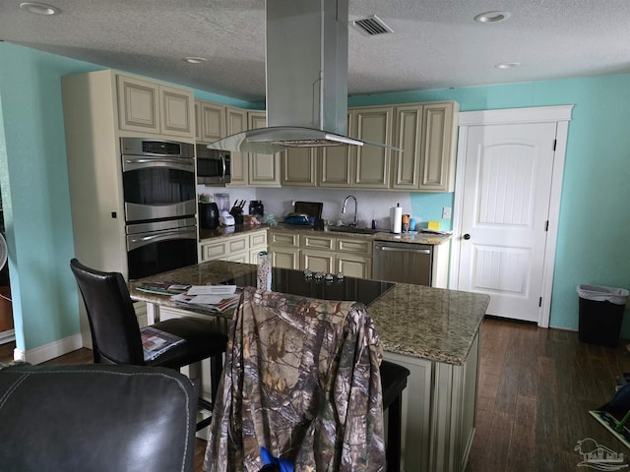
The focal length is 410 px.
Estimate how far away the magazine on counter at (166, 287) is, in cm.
225.8
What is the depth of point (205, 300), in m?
2.084
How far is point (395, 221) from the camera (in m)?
4.449
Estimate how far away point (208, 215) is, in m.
4.434
